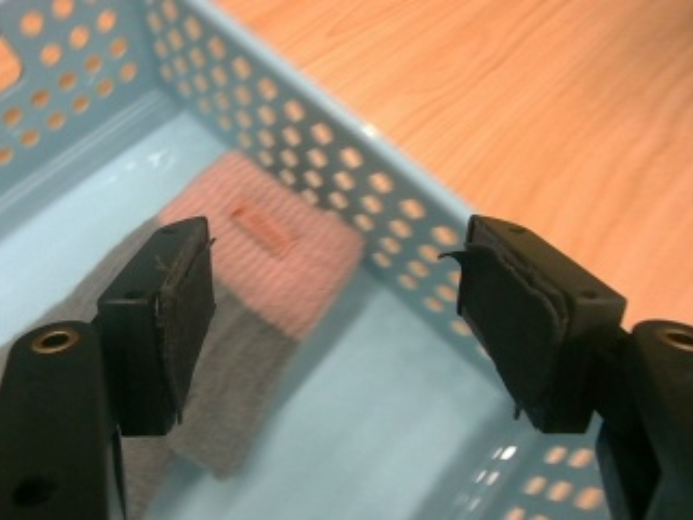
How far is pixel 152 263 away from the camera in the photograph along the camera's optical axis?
8.4cm

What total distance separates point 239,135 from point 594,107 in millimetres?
216

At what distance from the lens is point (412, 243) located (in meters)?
0.188

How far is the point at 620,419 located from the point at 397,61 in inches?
10.29

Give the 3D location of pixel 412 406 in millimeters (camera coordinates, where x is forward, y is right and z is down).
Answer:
(215, 29, 66)

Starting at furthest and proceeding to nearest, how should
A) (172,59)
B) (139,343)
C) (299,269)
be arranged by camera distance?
(172,59), (299,269), (139,343)

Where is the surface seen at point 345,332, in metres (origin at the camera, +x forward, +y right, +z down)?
(0.223, -0.001, 0.034)

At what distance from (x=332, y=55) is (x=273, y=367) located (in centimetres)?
19.6

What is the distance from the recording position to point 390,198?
0.178m

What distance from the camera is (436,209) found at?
0.164 m

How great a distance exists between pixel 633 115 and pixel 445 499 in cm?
24.9

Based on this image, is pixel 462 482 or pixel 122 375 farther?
pixel 462 482

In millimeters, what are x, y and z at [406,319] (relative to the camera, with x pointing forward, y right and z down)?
(227, 28, 28)

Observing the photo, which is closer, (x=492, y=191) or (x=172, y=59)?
(x=172, y=59)

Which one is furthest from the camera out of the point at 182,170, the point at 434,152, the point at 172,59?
the point at 434,152

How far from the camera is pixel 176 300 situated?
7.9cm

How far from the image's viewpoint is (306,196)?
220mm

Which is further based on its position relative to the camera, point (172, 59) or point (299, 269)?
point (172, 59)

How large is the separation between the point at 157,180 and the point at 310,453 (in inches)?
6.14

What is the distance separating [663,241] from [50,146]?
324 mm

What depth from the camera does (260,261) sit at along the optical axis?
19.2 cm

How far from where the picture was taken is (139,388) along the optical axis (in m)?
0.074

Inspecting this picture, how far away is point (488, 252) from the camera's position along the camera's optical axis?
0.099 m
